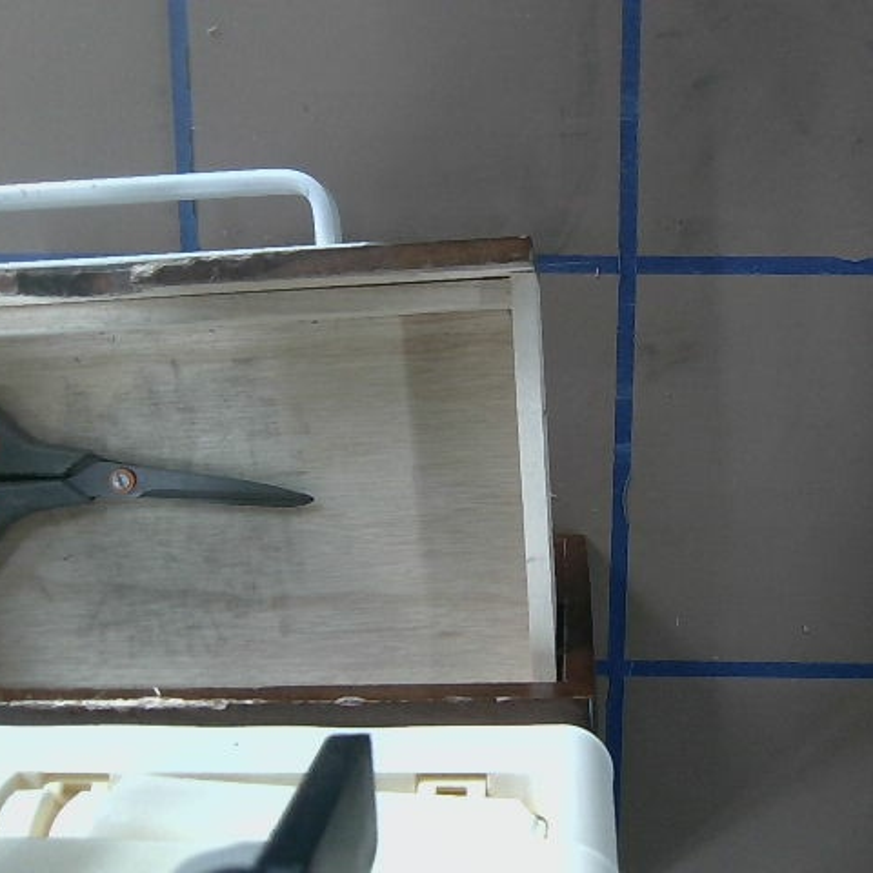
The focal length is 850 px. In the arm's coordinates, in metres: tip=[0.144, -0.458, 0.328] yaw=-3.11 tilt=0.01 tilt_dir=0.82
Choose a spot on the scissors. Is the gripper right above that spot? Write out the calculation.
Scissors: at (26, 477)
Going straight down, the gripper lands at: (592, 477)
Offset right in the picture ≈ -0.242 m
Offset up in the picture ≈ 0.024 m
Picture right, in the arm's axes = (cos(yaw), sin(yaw)) = (cos(-3.11), sin(-3.11)) = (-1.000, -0.032)
Picture up, in the arm's axes = (-sin(yaw), cos(yaw)) = (0.032, -1.000)
Move = offset right × picture right + offset up × picture up = -0.242 × (-1.000, -0.032) + 0.024 × (0.032, -1.000) = (0.243, -0.016) m
New position = tip + move = (0.144, -0.458) + (0.243, -0.016) = (0.387, -0.474) m
Distance to move = √(0.243² + (-0.016)²) = 0.244 m
Lined up (within 0.02 m)? 0.244 ≥ 0.02, so no
